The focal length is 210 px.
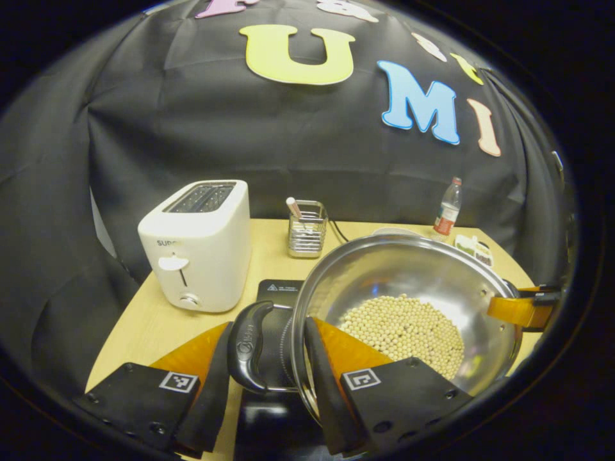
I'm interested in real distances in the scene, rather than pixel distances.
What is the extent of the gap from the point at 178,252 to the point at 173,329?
0.161 metres

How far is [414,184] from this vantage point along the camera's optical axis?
2.117 feet

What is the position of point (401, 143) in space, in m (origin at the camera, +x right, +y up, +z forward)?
(0.323, 0.317, 0.562)

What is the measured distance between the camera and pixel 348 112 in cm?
48.7

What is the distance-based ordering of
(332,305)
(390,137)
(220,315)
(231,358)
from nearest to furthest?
1. (231,358)
2. (332,305)
3. (220,315)
4. (390,137)

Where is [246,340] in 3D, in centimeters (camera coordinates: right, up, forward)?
(-3.3, -7.4, 10.0)

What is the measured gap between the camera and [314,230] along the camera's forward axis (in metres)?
0.456

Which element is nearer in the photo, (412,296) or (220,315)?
(412,296)

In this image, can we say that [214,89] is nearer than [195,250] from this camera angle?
No

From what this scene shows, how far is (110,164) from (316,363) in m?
0.707

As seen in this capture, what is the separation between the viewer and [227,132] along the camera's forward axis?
17.40 inches

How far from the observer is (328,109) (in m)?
0.474

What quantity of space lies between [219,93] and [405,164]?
0.606 metres

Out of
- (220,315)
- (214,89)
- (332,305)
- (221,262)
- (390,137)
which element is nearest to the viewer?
(332,305)

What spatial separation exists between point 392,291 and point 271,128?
49.4 cm

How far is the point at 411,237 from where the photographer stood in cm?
24.7

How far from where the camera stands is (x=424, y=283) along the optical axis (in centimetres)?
25.0

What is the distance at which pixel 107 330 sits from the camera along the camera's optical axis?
13.59 inches

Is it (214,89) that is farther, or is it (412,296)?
(214,89)

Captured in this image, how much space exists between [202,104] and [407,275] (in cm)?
59.9

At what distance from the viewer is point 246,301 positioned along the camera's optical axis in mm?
328

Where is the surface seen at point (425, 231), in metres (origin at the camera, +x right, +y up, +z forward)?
(0.426, -0.001, 0.647)

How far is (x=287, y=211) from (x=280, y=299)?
1.307 feet
